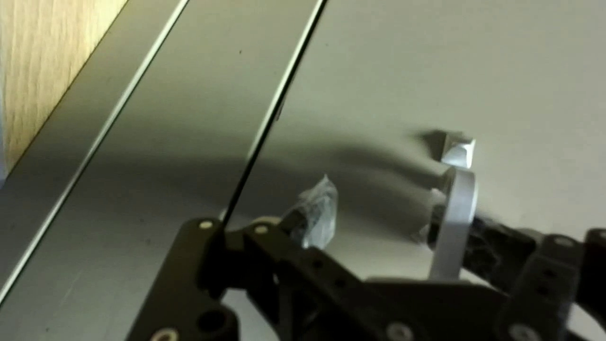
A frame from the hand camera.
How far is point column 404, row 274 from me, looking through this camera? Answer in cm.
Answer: 14.8
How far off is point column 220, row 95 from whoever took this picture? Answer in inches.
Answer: 7.4
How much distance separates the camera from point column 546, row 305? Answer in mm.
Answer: 78
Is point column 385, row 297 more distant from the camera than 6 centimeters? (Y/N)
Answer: Y
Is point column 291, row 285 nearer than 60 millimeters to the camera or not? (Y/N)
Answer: N
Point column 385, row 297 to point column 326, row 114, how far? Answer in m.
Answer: 0.113
